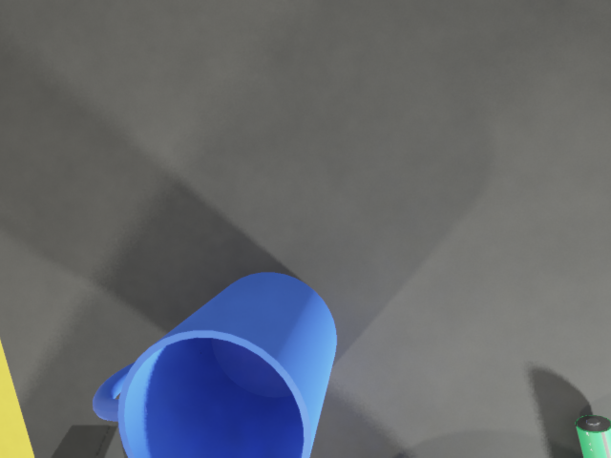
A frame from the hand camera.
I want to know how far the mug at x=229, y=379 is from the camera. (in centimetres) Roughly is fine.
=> around 31 cm
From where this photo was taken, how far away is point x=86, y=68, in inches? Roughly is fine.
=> around 12 in
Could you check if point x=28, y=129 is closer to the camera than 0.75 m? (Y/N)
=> Y
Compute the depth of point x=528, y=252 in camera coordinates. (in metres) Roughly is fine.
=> around 0.27 m
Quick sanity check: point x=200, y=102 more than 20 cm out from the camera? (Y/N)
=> Y
